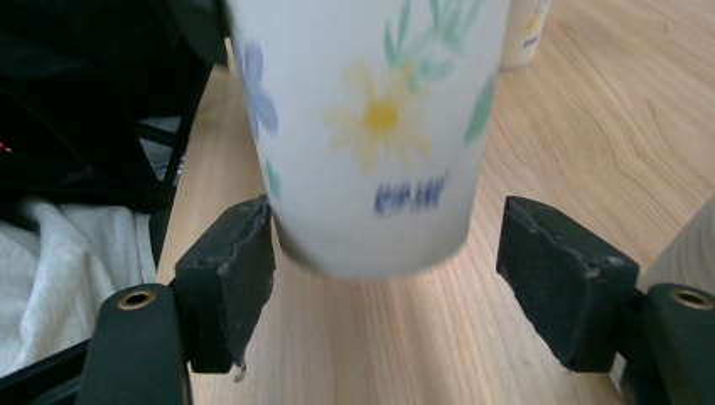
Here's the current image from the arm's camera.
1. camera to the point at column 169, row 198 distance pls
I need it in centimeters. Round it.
36 cm
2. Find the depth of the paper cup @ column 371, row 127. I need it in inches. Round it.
3 in
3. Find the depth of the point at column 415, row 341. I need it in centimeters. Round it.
18 cm
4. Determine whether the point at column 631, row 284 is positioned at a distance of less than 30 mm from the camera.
no
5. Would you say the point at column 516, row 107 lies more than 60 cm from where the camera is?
no
